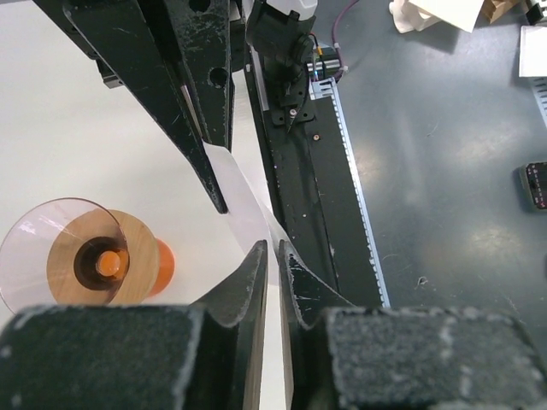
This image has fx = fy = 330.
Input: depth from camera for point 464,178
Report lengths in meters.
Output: Around 0.533 meters.
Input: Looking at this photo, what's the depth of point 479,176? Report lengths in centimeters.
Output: Around 53.5 centimeters.
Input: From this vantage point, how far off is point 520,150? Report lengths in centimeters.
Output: Around 54.4 centimeters.
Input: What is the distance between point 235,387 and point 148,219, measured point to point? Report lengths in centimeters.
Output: Around 48.9 centimeters.
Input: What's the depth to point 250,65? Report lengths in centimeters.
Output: Around 57.4 centimeters.
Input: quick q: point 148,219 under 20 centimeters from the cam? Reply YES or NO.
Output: NO.
